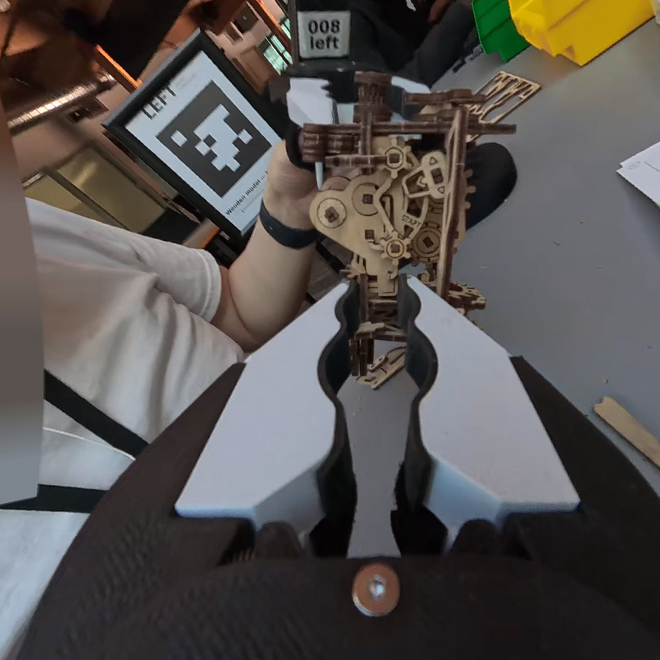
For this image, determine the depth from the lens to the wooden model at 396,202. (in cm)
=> about 13.0 cm
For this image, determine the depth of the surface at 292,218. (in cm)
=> about 36.4 cm
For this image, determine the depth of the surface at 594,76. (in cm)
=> about 32.6 cm
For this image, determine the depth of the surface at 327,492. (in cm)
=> about 7.4 cm
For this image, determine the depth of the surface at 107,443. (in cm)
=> about 31.1 cm
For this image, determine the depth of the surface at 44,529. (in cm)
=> about 27.7 cm
